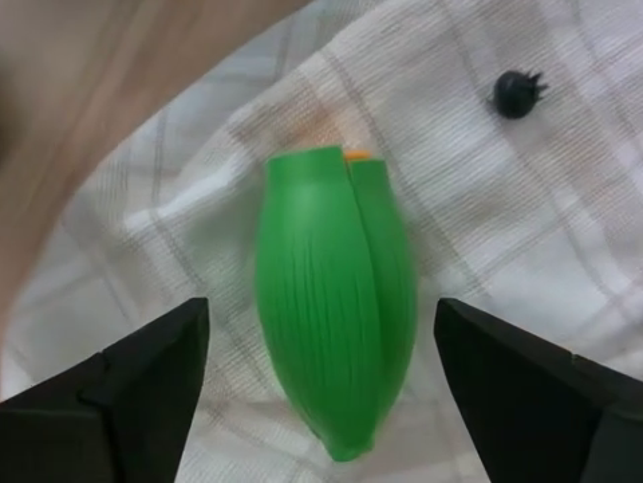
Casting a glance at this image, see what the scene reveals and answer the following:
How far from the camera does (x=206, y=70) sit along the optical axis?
0.16 meters

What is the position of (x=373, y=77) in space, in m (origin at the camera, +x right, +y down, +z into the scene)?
(0.016, -0.051, 0.137)

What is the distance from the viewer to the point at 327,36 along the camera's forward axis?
0.516 ft

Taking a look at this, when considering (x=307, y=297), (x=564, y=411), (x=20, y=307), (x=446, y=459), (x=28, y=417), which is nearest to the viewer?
(x=28, y=417)

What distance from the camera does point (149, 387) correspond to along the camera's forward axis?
6.8cm

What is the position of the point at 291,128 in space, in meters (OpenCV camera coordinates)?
(-0.010, -0.036, 0.137)

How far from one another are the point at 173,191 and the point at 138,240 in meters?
0.02

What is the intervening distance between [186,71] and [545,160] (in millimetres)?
133

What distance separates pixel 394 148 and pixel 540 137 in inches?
2.05

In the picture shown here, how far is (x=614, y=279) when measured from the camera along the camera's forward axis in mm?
159

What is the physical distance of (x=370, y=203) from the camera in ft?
0.37

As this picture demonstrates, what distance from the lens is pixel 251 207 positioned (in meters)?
0.14

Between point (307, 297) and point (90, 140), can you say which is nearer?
point (307, 297)

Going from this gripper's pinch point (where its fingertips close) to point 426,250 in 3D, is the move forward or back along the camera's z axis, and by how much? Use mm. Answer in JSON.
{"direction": "forward", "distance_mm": 36}

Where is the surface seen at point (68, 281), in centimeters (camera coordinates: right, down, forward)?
(-8.9, 1.4, 14.6)

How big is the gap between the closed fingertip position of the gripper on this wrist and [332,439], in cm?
3.6

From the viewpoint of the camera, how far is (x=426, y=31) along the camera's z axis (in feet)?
0.46

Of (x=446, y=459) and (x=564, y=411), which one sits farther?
(x=446, y=459)

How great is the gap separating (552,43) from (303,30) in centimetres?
8.4

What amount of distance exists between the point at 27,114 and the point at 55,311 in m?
0.08

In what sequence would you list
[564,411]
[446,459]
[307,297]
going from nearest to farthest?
[564,411] → [307,297] → [446,459]

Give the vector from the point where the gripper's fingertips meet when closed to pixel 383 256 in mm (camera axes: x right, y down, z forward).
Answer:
(13, -16, 1)

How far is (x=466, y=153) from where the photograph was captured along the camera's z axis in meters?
0.15

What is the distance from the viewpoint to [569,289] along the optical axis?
0.16 metres

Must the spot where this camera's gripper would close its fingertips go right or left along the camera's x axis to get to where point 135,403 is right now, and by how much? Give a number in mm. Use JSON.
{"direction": "left", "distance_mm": 30}

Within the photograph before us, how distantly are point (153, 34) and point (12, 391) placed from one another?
134 mm

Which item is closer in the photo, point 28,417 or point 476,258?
point 28,417
